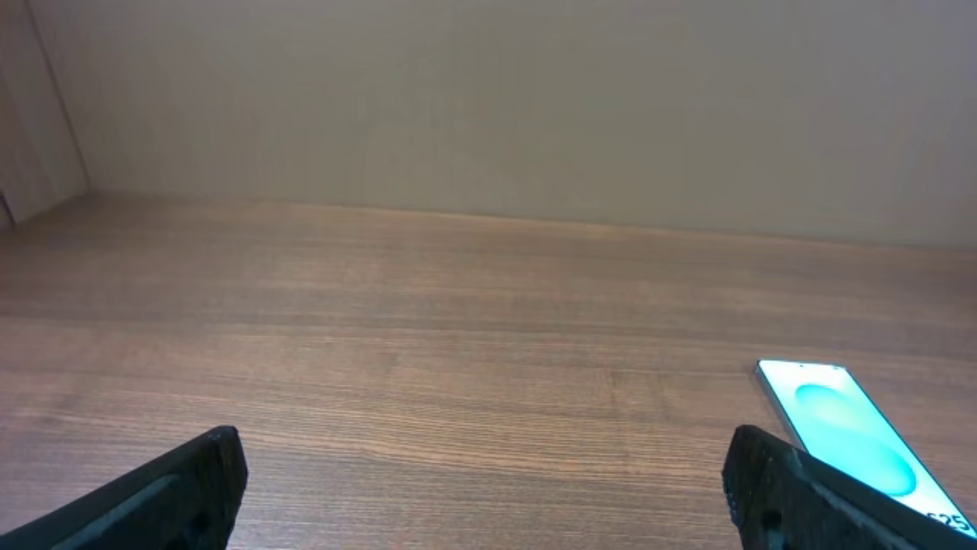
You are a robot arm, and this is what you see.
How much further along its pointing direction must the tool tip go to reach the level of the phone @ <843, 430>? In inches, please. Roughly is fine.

Looks like 7 inches.

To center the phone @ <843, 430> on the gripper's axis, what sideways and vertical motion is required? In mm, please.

The gripper should go 238 millimetres to the right and 165 millimetres down.

